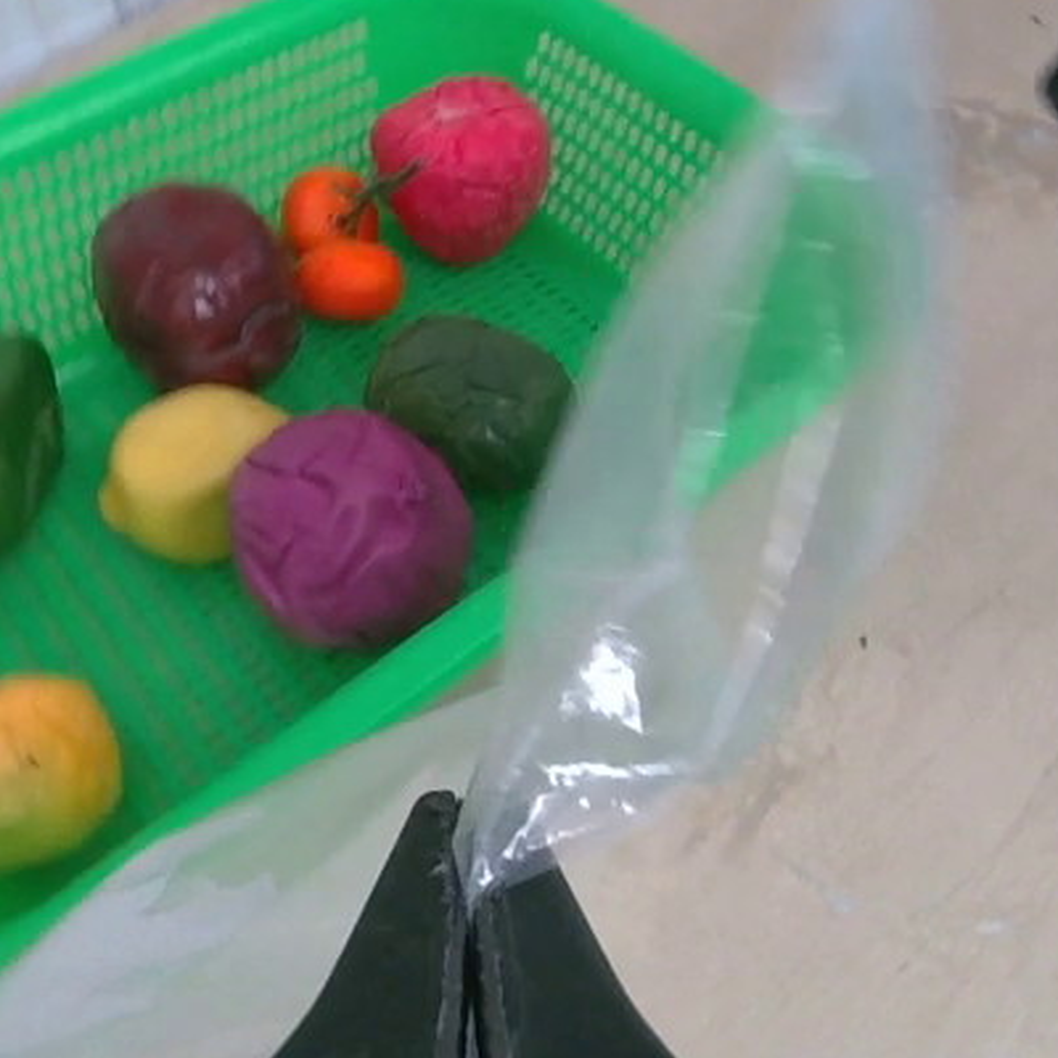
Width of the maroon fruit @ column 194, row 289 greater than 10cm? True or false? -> false
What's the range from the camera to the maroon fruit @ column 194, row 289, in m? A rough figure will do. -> 0.35m
